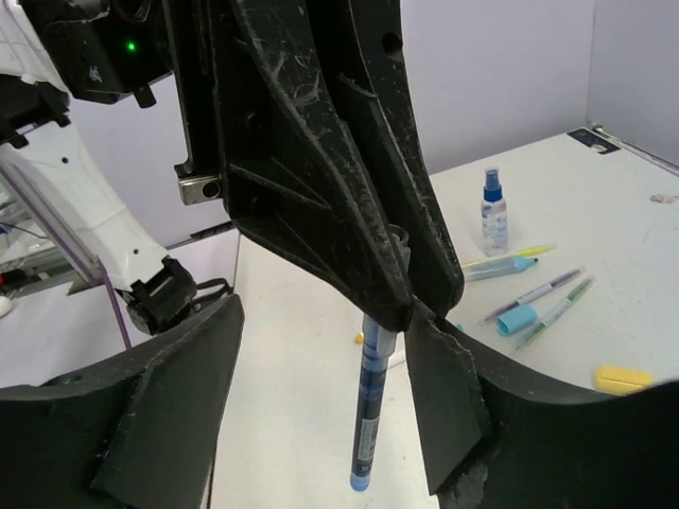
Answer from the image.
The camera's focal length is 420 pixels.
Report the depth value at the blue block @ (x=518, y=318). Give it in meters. The z-distance from the camera to the blue block @ (x=518, y=318) is 0.470 meters.
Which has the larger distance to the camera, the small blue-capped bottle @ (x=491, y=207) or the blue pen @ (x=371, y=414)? Ranking the small blue-capped bottle @ (x=491, y=207) and the blue pen @ (x=371, y=414) by depth, the farther comes out as the small blue-capped bottle.
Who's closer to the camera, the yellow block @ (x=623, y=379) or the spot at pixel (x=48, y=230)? For the yellow block @ (x=623, y=379) versus the spot at pixel (x=48, y=230), closer to the camera is the yellow block @ (x=623, y=379).
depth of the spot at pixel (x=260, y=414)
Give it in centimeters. From where the picture was taken, the spot at pixel (x=260, y=414) is about 48.5 centimeters away.
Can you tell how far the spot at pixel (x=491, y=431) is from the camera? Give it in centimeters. Relative to the camera, the spot at pixel (x=491, y=431) sits at a depth of 6.7 centimeters.
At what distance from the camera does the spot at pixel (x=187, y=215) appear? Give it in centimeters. Looking through the camera, the spot at pixel (x=187, y=215) is about 83.7 centimeters away.
